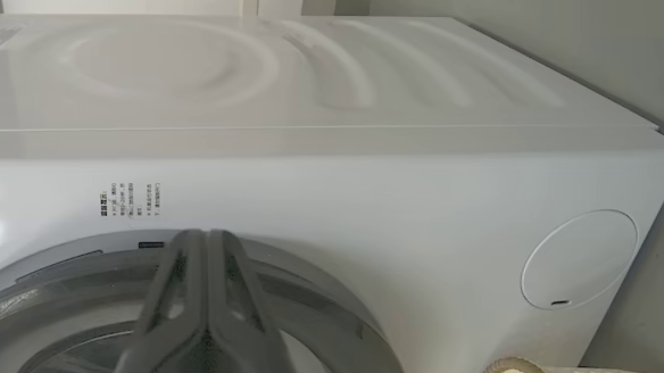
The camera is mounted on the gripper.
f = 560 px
Along the camera's viewing axis, the point at <661, 67> is 54 cm out.
Measured from the camera, the farther of the point at <393, 131> and the point at <482, 326> is the point at <482, 326>.
Going straight from the point at <482, 326> to the point at <592, 149> covers 19 cm.
The picture puts the point at <409, 287> at a depth of 51 cm.
The range from the camera to the point at <592, 149> is 48 cm.
